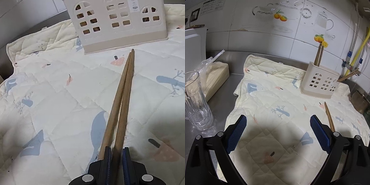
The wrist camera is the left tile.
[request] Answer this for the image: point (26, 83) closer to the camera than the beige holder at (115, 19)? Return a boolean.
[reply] false
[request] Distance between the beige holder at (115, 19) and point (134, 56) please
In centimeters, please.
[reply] 8.8 centimetres
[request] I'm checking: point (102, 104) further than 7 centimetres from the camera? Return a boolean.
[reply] true
